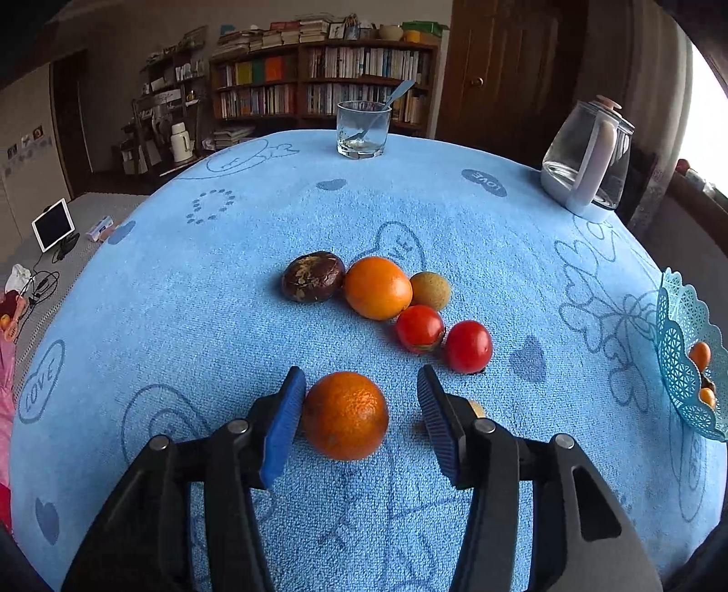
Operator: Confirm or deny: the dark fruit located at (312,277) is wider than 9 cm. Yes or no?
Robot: no
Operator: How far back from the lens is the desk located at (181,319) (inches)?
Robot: 6.1 in
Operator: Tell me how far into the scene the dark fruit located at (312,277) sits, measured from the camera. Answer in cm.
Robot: 16.2 cm
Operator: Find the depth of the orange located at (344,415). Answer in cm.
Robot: 9.9 cm
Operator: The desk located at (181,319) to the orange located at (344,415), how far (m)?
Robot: 0.129 m
